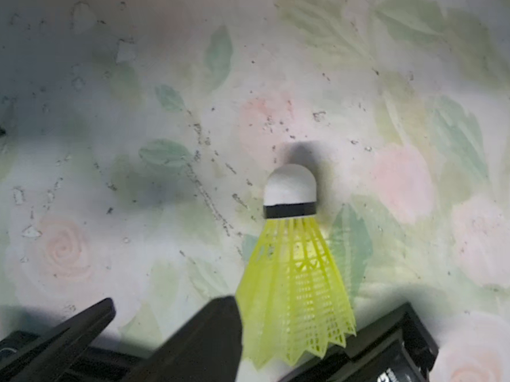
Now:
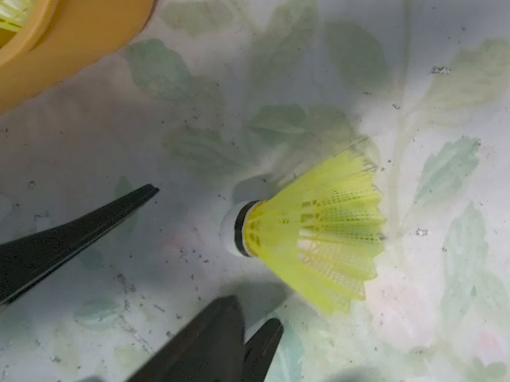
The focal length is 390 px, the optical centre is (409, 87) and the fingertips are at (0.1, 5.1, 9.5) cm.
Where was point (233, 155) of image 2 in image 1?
[350, 37]
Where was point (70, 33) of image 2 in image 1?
out of view
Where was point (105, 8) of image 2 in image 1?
out of view
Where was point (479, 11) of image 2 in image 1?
out of view
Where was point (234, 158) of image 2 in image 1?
[350, 40]
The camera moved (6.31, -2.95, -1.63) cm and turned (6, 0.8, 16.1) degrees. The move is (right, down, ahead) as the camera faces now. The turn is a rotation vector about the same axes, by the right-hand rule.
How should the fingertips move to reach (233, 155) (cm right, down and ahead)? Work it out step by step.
Same point in image 1: (350, 37)
Lens distortion: small
With the camera's turn undone = (350, 37) rotated by (-6, -0.8, -16.1) degrees = (339, 96)
Shift in x = 339 - 233 = 106 px
Pixels from centre = 339 - 409 = -70 px
Depth = (focal length * move right - pixels from centre * move ahead) / shift = (390 * 6.31 - (-70) * (-1.63)) / 106 = (2460.9 - 114.1) / 106 = 2346.8 / 106 = 22.1 cm
Right of the camera ≈ -10.0 cm
Down from the camera ≈ 3.6 cm
Offset = (right, down, depth) - fingertips = (-10.0, 3.6, 22.1) - (0.1, 5.1, 9.5) = (-10.1, -1.5, 12.6) cm
If I closed now, would that point be between the fingertips? no
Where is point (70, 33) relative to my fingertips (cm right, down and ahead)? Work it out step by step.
Same point in image 1: out of view, so can't triangulate
Estimated depth ≈ 18.4 cm
Right of the camera ≈ -16.1 cm
Down from the camera ≈ -2.4 cm
Offset = (right, down, depth) - fingertips = (-16.1, -2.4, 18.4) - (0.1, 5.1, 9.5) = (-16.2, -7.5, 8.9) cm
If I closed now, would that point be between the fingertips? no
